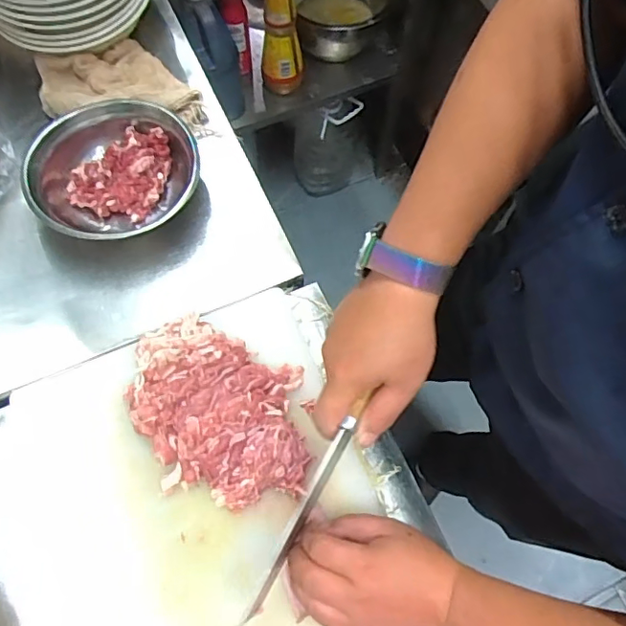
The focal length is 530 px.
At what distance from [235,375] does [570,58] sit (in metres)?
0.358

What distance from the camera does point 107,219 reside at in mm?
584

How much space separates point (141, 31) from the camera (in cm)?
64.9

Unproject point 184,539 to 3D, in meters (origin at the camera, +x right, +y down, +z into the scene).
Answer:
(-0.114, 0.200, 0.471)

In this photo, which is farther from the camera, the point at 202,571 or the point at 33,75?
the point at 33,75

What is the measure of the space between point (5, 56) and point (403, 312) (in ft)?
1.960

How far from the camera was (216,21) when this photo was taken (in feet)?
3.049

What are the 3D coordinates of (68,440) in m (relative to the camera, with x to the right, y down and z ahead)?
(-0.229, 0.120, 0.501)

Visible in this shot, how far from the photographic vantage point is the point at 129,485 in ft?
1.592

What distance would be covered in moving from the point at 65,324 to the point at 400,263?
1.157 feet

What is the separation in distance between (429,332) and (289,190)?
1.120 m

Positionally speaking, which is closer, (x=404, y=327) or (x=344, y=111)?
(x=404, y=327)

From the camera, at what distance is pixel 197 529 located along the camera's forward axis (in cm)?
47.4

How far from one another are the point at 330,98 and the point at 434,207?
883 millimetres

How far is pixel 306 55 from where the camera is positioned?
113.2 cm

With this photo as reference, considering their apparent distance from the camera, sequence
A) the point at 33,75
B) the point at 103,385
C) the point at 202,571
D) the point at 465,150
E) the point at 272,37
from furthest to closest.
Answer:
1. the point at 272,37
2. the point at 33,75
3. the point at 103,385
4. the point at 202,571
5. the point at 465,150

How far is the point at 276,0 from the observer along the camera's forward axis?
3.140 ft

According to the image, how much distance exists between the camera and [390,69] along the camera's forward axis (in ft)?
3.964

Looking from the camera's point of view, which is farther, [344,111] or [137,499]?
[344,111]

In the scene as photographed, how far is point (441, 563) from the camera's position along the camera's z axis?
16.82 inches

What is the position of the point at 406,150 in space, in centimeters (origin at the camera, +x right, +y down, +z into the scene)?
(27.4, -47.7, 157.1)

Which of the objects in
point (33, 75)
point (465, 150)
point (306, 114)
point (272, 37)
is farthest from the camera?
point (306, 114)

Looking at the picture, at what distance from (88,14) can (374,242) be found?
17.79 inches
